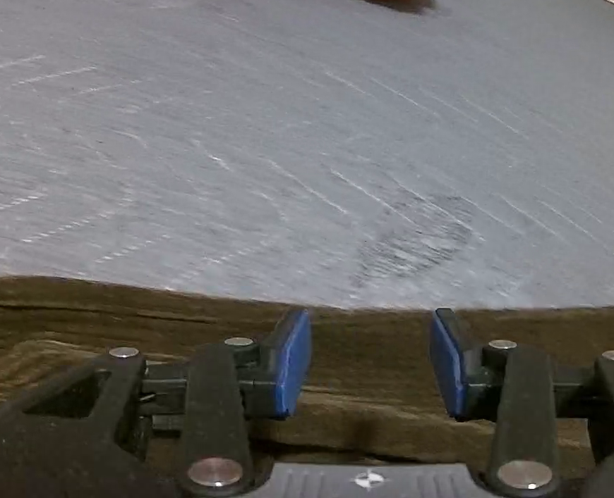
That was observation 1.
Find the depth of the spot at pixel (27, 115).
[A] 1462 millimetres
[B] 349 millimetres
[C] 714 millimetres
B
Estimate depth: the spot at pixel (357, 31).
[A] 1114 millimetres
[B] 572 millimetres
B
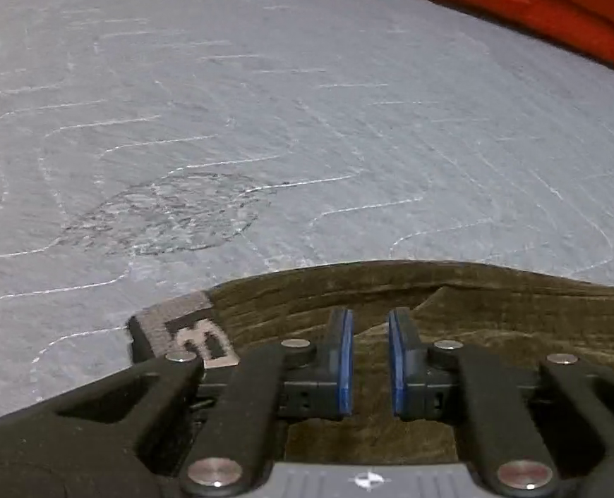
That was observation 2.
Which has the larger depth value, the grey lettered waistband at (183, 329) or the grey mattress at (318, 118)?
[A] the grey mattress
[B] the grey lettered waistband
A
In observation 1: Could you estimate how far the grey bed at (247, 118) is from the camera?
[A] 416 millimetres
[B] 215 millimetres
A
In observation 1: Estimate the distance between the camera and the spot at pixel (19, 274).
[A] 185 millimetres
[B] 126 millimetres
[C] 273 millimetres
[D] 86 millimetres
C
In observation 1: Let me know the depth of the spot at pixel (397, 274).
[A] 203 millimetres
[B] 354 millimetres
B
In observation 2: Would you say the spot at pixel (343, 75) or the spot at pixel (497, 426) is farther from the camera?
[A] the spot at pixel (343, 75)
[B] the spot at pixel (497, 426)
A
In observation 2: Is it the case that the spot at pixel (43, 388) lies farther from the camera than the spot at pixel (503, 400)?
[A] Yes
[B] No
A
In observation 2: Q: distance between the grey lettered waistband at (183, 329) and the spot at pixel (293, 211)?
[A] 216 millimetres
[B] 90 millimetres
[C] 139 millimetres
C
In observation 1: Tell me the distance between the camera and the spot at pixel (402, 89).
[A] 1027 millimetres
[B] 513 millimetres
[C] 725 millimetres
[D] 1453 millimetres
B
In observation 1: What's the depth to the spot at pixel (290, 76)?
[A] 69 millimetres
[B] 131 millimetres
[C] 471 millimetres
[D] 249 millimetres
C
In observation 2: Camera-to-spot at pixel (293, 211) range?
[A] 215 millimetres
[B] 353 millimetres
B
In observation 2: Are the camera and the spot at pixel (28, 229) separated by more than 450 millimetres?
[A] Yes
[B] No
B
